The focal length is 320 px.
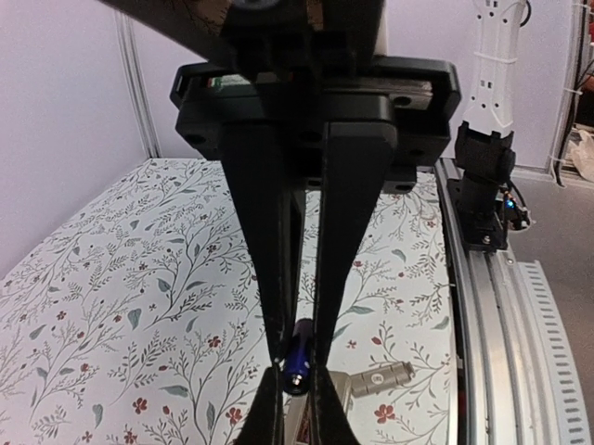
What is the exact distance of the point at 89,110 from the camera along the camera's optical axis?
600 mm

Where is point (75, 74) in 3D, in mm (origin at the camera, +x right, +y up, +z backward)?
(-489, 322, -540)

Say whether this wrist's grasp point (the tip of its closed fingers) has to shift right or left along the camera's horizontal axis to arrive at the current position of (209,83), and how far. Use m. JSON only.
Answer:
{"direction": "left", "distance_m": 0.029}

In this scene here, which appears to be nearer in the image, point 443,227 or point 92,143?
point 443,227

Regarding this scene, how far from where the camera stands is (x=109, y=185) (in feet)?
2.26

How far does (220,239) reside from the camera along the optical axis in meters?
0.46

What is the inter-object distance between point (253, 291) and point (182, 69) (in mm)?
303

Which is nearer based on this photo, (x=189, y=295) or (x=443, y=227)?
(x=189, y=295)

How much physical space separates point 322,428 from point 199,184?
607 mm

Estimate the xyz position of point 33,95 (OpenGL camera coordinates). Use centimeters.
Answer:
(-52.0, 24.5, -45.0)

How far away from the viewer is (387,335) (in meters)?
0.30

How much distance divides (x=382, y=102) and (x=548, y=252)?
1.482 feet

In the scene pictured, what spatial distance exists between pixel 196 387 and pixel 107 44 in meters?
0.77

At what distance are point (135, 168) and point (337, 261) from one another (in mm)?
791

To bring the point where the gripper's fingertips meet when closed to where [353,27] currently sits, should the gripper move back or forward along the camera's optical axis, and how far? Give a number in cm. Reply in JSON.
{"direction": "back", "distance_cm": 4.4}

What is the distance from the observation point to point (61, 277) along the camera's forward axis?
404 millimetres

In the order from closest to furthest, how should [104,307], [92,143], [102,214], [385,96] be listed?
[385,96] → [104,307] → [102,214] → [92,143]

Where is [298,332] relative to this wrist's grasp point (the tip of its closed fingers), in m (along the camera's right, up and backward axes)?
(0.001, 0.012, -0.012)

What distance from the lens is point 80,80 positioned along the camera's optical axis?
0.56m

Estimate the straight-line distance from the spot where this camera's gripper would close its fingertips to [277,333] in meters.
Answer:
0.02

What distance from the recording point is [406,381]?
0.829 ft

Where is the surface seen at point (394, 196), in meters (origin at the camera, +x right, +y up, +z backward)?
(0.172, 0.039, -0.524)

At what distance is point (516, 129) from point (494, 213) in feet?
0.88

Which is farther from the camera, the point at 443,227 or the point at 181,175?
the point at 181,175

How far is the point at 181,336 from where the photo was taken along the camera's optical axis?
316mm

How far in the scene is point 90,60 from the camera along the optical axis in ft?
1.87

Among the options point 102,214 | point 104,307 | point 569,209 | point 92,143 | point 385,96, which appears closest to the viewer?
point 385,96
